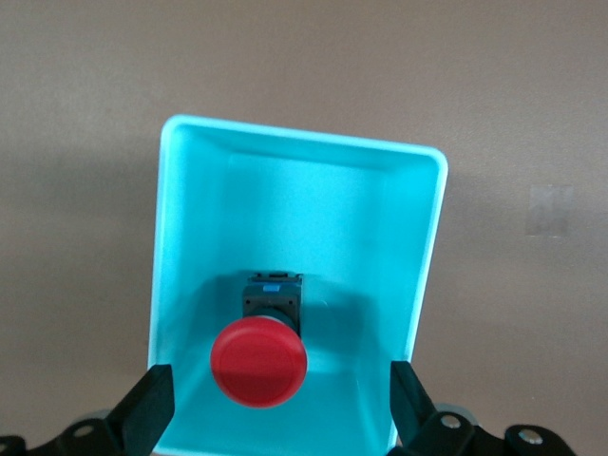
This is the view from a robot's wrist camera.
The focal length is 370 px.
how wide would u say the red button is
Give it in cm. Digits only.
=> 3.7
